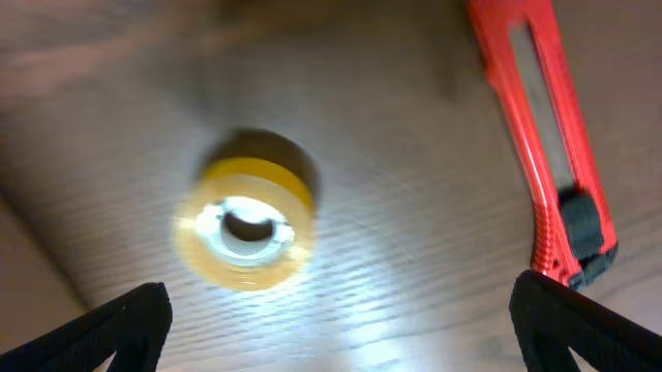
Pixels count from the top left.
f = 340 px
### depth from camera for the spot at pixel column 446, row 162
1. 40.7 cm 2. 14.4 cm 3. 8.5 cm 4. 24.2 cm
2. 14.4 cm

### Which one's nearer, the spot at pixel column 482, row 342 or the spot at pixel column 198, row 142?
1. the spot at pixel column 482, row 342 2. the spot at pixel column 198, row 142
2. the spot at pixel column 198, row 142

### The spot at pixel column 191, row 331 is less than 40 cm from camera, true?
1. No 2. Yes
2. Yes

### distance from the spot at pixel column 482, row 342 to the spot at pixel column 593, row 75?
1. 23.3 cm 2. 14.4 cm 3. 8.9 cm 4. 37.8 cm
2. 14.4 cm

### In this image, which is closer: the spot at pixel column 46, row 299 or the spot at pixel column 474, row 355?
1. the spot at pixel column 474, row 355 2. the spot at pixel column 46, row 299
2. the spot at pixel column 46, row 299

